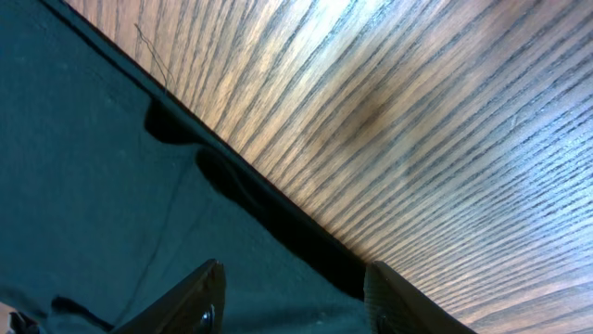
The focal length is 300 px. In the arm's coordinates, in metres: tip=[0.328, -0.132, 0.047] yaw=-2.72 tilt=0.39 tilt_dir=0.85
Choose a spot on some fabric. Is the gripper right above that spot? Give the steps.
Fabric: pixel (118, 218)
Spot straight below the gripper: (336, 179)
Gap right in the image ≈ -0.170 m
Gap up in the image ≈ -0.084 m
Image right, in the arm's axes = (cos(yaw), sin(yaw)) = (cos(-2.72), sin(-2.72)) = (-0.912, -0.409)
Image up, in the arm's axes = (-sin(yaw), cos(yaw)) = (0.409, -0.912)
Move = gap right × image right + gap up × image up = -0.170 × (-0.912, -0.409) + (-0.084) × (0.409, -0.912) = (0.121, 0.146) m
Target = tip + move = (0.328, -0.132) + (0.121, 0.146) = (0.449, 0.014) m
Length of the move = √(0.121² + 0.146²) = 0.190 m
Lined up (within 0.02 m)? 0.190 ≥ 0.02, so no
